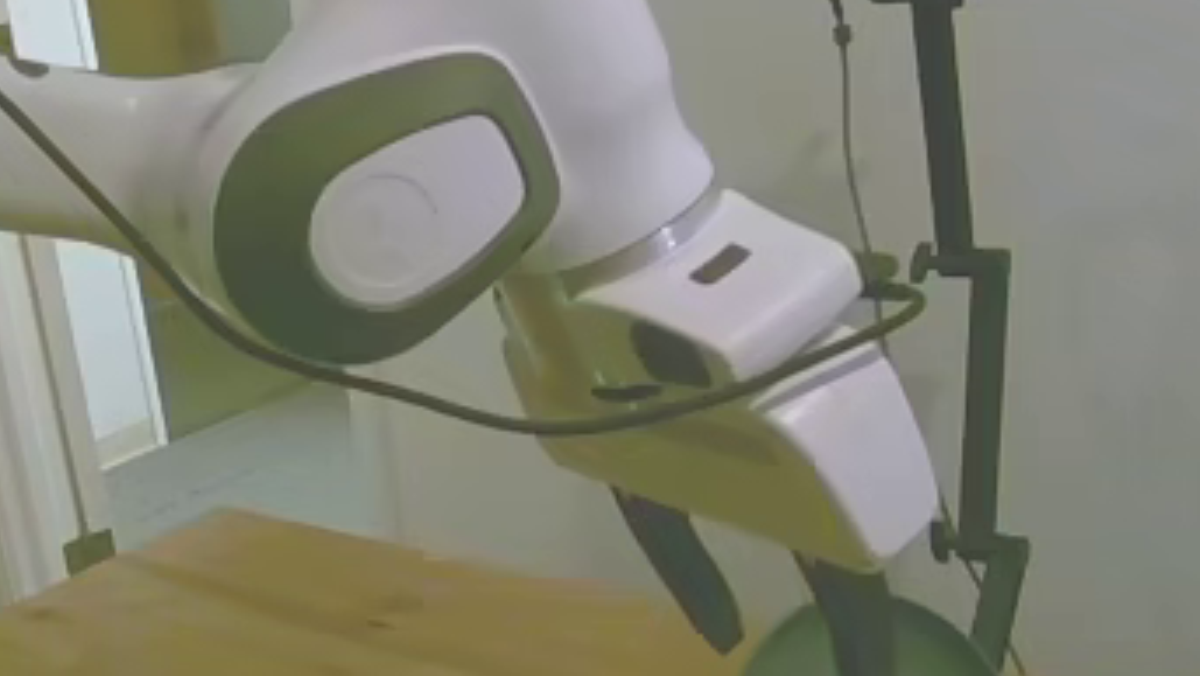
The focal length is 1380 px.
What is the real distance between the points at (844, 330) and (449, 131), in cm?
14.4
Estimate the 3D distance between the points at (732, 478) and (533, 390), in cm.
11.8
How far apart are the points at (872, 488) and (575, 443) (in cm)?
16.4
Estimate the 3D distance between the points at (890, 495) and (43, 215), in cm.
30.6
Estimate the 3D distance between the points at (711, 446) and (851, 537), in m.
0.062
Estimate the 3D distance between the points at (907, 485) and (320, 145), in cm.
21.5
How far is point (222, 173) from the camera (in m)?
0.407
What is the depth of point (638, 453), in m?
0.537
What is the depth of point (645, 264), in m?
0.454
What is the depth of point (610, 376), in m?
0.470
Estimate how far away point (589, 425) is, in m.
0.559
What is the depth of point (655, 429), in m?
0.514
